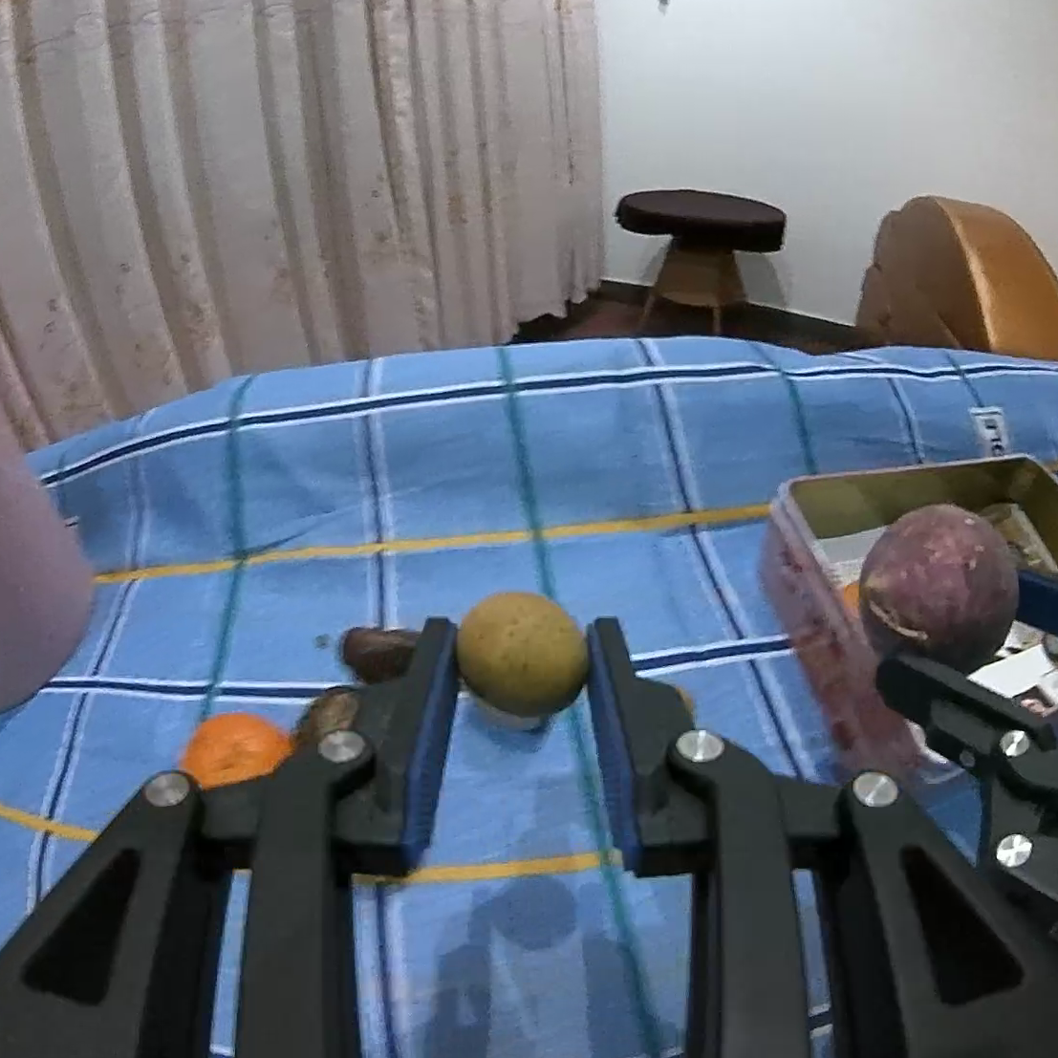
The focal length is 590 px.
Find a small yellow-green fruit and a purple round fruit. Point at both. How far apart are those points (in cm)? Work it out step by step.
Small yellow-green fruit: pixel (525, 661), depth ≈ 10.5 cm
Purple round fruit: pixel (939, 579), depth ≈ 11.5 cm
Difference in the image plane ≈ 10.1 cm
Depth difference = 11.5 − 10.5 = 1.0 cm
Distance = √(difference in the image plane² + depth difference²) = √(10.1² + 1.0²) = 10.1 cm
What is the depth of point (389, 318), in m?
1.287
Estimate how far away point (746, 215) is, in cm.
170.6
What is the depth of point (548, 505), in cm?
29.0
